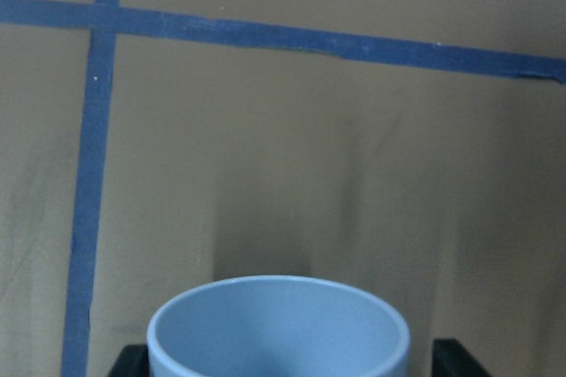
the cup along-axis offset from the fingertips: 1.2 centimeters
the cup left-right relation to gripper: Left
